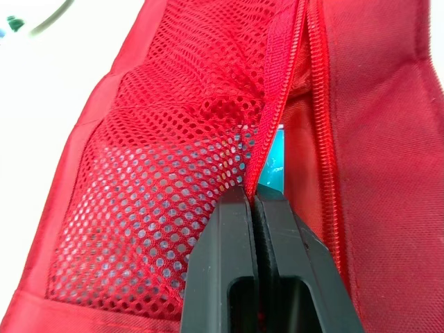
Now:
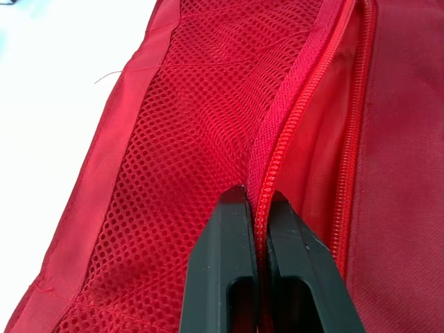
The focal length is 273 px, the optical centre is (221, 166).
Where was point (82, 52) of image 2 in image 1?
out of view
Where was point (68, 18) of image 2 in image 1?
out of view
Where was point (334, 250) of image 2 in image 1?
on the gripper
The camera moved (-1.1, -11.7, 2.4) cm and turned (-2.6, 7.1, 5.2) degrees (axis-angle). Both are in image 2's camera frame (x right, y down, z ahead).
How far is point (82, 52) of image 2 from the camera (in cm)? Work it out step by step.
In image 1: out of view, so can't triangulate
Estimated depth ~ 22.3 cm
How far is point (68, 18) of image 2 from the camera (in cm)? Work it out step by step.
In image 1: out of view, so can't triangulate
Estimated depth ~ 25.9 cm
